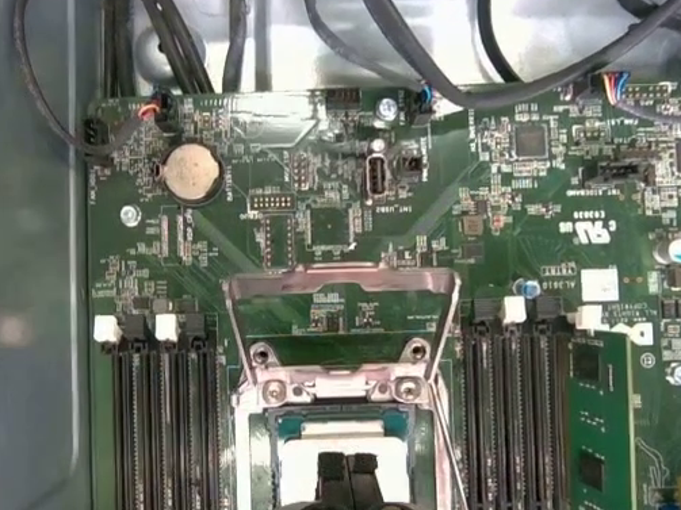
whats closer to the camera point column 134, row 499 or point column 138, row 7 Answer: point column 134, row 499
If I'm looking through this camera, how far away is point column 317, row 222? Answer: 19.5 centimeters
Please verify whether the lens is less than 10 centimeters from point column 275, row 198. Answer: no
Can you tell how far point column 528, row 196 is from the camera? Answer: 19.8 centimeters
